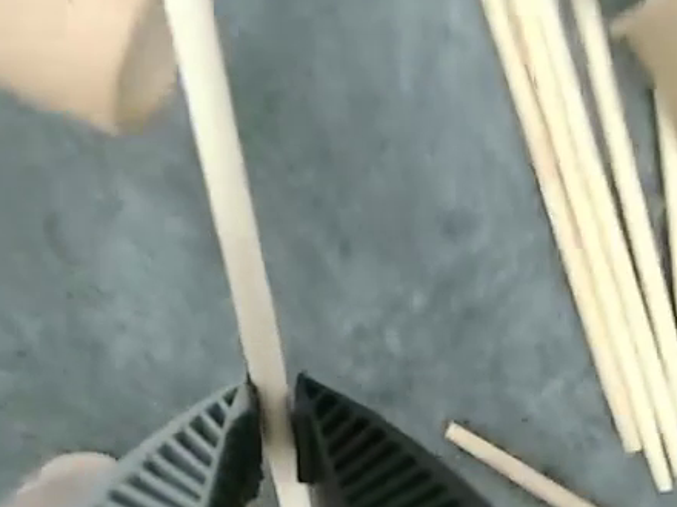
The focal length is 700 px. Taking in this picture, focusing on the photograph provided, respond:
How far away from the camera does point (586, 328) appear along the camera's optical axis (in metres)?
0.177

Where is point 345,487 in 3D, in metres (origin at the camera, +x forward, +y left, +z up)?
(0.098, -0.001, -0.033)

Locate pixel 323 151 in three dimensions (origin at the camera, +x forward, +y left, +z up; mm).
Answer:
(179, 4, 26)

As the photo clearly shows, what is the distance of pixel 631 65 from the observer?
16.9 cm

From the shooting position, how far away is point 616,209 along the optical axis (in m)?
0.174

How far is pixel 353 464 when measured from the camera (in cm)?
10.3

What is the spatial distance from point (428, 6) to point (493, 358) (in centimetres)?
8.8

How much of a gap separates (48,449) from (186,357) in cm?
5.3

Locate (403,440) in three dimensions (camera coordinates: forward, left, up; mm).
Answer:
(109, -10, -29)

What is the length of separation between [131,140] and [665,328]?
0.145 meters

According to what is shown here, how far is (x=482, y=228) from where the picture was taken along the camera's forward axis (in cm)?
17.6

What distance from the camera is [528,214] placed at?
176mm

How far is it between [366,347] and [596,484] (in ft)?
0.227

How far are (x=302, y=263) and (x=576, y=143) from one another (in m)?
0.073

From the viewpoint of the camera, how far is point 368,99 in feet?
0.577

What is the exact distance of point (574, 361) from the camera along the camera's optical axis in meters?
0.179

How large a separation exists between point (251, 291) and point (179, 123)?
86mm

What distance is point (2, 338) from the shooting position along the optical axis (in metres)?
0.199
